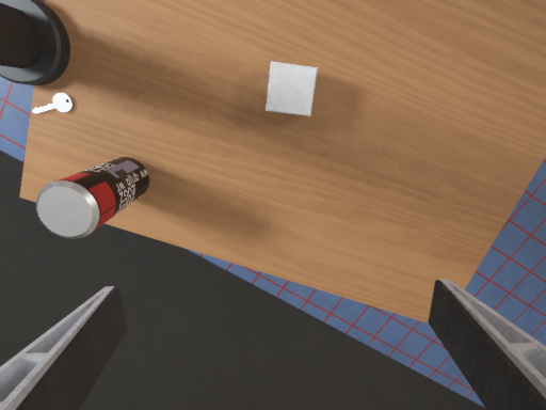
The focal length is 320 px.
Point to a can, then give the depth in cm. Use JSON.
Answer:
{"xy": [91, 196], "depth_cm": 27.1}

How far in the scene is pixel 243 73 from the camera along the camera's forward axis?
14.39 inches

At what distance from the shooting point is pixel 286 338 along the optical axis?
4.805ft

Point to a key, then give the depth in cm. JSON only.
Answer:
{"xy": [58, 104], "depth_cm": 36.8}

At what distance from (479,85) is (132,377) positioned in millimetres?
1742

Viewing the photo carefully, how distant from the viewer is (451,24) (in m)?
0.355

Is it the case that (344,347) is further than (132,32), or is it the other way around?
(344,347)

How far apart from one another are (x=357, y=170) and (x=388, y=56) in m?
0.134

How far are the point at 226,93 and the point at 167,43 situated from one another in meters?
0.082

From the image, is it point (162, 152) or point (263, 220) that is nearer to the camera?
point (162, 152)

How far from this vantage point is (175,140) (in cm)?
38.7

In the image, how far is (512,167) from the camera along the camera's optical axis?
406 millimetres

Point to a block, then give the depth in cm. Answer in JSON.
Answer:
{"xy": [291, 89], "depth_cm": 32.7}

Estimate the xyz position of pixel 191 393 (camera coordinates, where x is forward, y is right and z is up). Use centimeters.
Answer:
(154.9, -39.7, -91.5)

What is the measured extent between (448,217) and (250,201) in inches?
10.42

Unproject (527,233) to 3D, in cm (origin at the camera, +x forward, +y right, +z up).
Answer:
(43.4, 34.7, -3.9)

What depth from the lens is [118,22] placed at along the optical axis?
1.140 feet

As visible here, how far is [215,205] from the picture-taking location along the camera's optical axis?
0.413 metres

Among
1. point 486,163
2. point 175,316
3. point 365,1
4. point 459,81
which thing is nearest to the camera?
point 365,1

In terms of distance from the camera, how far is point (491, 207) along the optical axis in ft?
1.384
